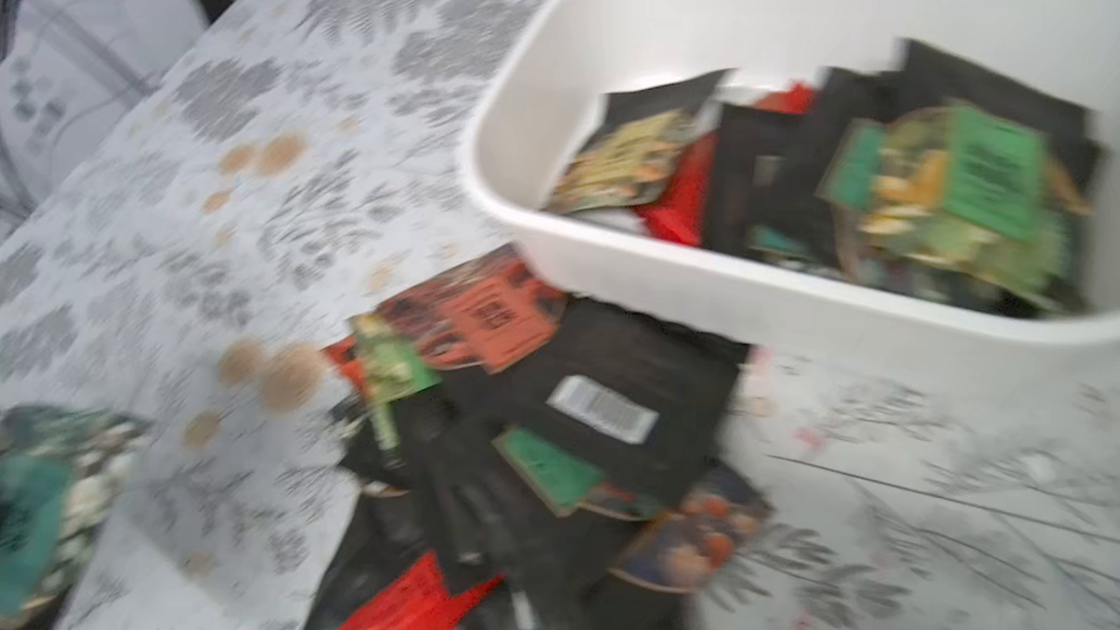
Q1. Can I get the width of the green label at [993, 151]? No need to be exact.
A1. 36 mm

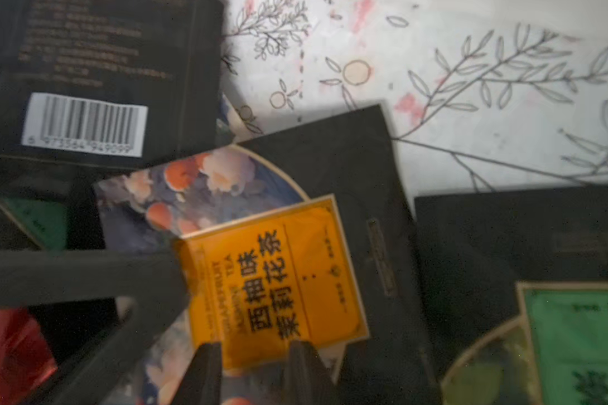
Q2. Can I get the width of the white barcode sticker? No need to be exact.
A2. 16 mm

